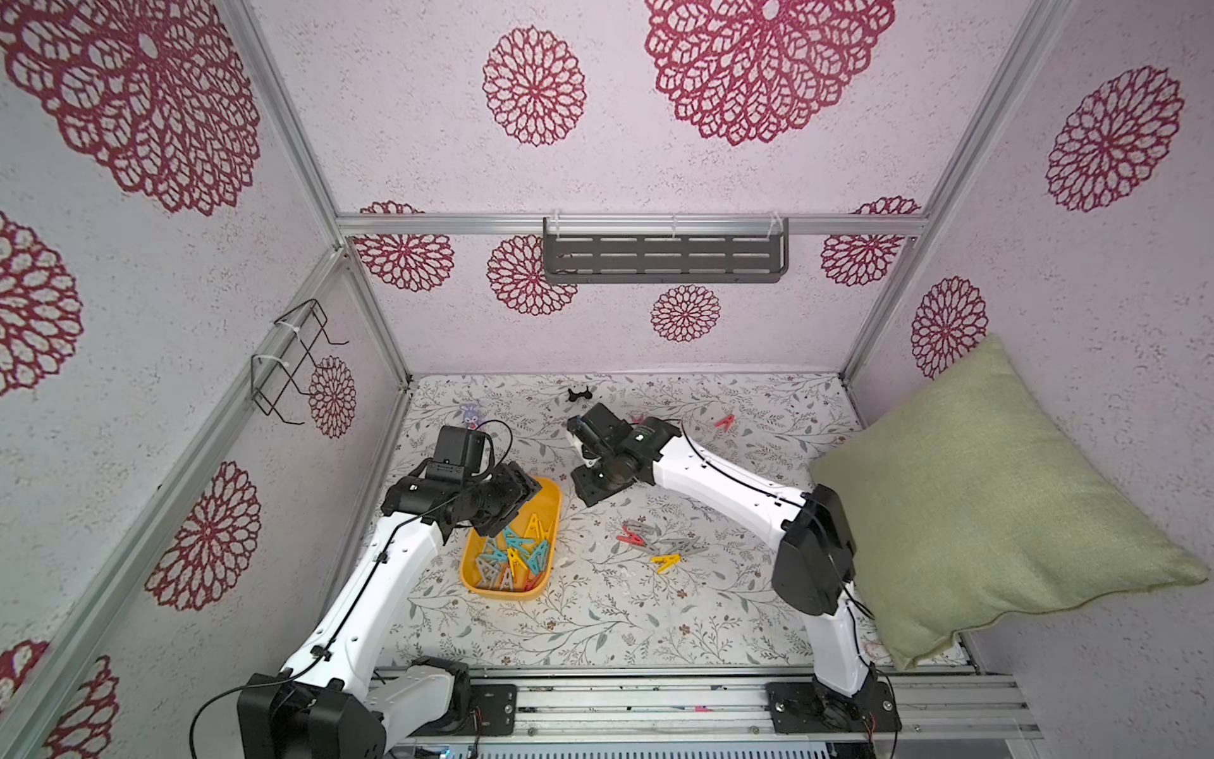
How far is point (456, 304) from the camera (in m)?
1.110
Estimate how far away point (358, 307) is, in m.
1.069
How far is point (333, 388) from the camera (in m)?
0.979
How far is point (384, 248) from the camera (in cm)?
100.5
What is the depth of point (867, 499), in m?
0.845
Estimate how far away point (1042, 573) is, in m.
0.635
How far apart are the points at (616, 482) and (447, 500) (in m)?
0.266
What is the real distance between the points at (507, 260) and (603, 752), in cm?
93.9
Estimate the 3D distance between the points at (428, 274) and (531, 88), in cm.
44.4
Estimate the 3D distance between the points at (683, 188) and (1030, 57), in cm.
55.3
